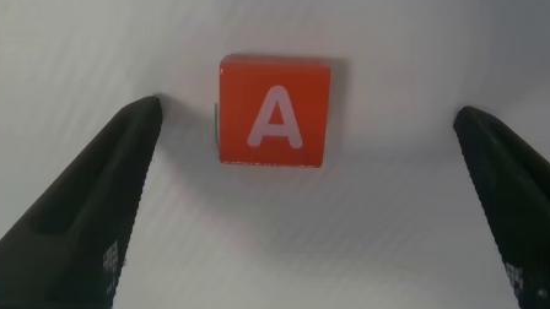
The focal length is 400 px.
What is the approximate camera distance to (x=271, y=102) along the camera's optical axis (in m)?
0.108

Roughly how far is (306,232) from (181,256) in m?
0.046

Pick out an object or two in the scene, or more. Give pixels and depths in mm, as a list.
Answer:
- cube [274, 113]: 109 mm

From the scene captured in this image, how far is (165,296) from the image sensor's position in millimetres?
153

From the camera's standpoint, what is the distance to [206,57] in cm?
11.9

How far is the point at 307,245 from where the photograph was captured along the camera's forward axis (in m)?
0.145

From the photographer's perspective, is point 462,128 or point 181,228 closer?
point 462,128

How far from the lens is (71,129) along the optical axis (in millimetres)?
128

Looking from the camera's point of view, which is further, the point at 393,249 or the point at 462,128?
the point at 393,249

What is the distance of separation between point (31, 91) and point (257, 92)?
0.073 meters

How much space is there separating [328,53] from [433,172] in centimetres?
5.4

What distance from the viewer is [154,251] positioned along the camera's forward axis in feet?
0.479

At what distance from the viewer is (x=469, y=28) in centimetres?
11.6

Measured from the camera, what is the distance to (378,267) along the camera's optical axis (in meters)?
0.149

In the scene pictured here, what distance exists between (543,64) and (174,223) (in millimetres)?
131

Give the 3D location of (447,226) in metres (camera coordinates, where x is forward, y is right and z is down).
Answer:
(0.142, 0.061, 0.025)

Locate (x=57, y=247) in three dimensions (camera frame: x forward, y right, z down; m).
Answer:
(0.075, -0.041, 0.017)
